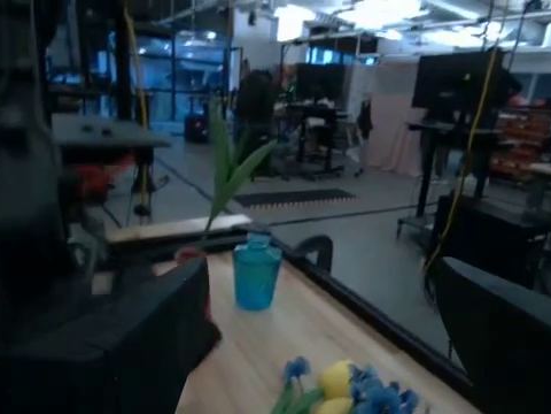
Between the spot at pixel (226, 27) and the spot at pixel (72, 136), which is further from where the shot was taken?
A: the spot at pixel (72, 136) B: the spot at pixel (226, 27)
B
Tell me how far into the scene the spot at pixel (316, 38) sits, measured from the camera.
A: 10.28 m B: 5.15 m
B
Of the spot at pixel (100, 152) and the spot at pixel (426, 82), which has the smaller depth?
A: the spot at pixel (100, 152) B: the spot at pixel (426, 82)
A
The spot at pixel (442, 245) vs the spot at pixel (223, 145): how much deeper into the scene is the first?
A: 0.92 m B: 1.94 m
B
